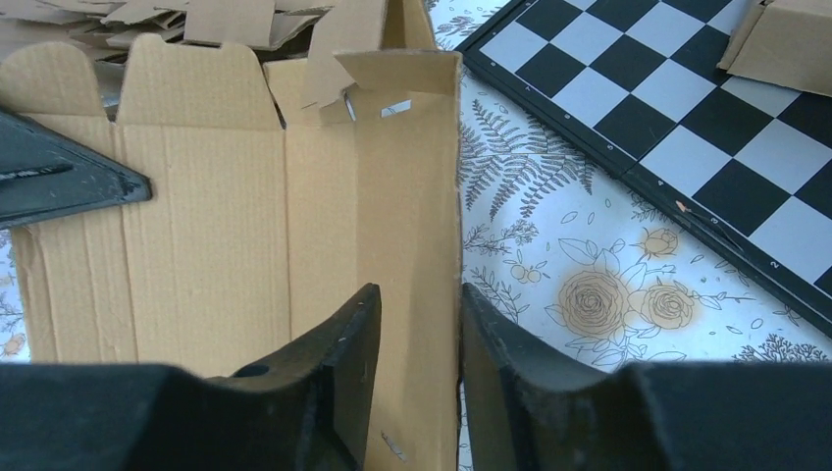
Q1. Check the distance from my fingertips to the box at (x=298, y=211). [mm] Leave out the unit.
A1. 129

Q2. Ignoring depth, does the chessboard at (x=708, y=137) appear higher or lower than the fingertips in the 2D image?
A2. higher

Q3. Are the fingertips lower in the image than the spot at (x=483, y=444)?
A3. no

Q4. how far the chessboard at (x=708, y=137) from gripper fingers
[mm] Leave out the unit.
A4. 218

